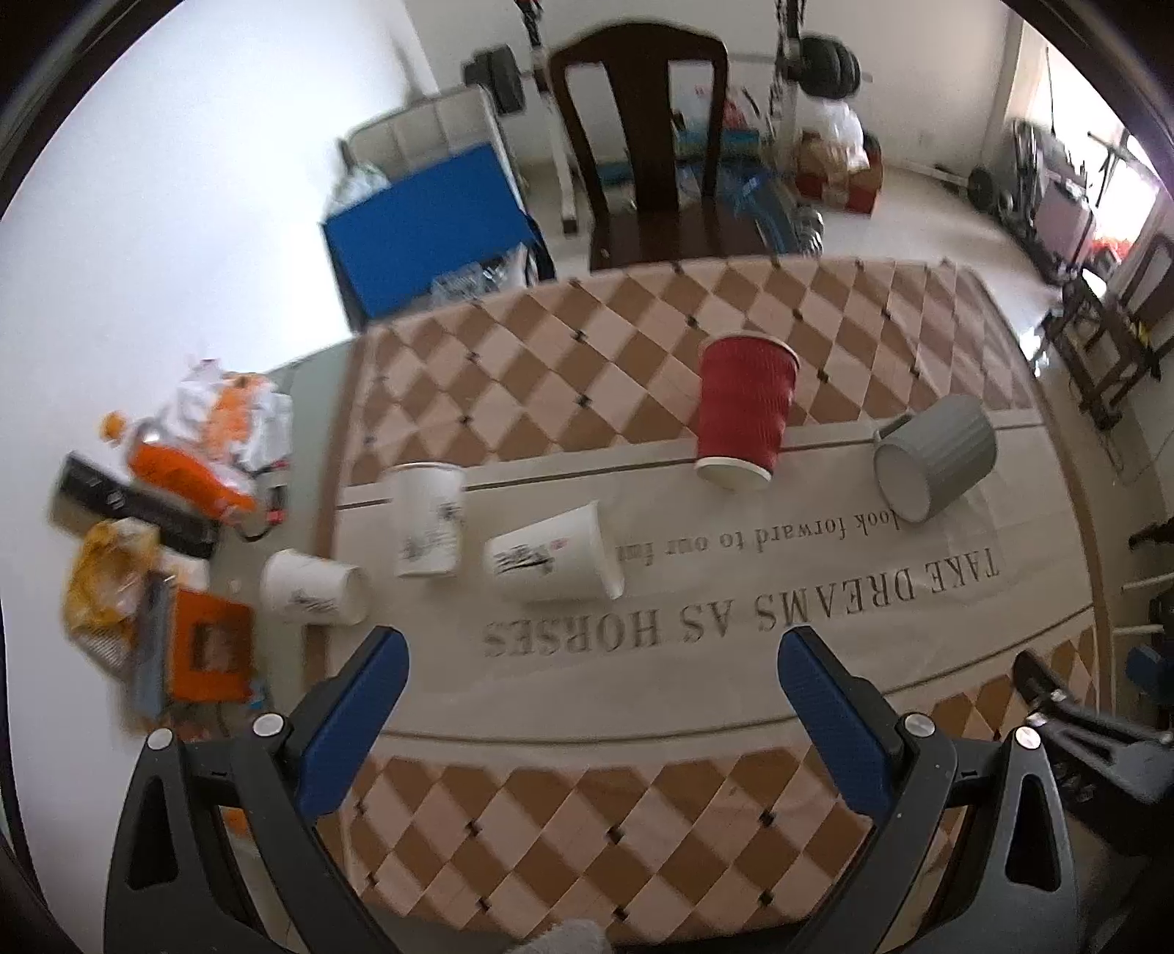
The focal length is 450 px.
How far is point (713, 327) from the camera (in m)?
0.44
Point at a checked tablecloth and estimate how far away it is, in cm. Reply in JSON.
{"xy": [587, 829], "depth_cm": 29.0}
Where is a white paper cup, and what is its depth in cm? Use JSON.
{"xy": [430, 519], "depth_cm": 34.7}
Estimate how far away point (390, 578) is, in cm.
39.6
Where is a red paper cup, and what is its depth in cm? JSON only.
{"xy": [742, 410], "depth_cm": 33.0}
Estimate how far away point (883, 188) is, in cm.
154.9
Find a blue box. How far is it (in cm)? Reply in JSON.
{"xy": [434, 219], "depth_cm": 85.5}
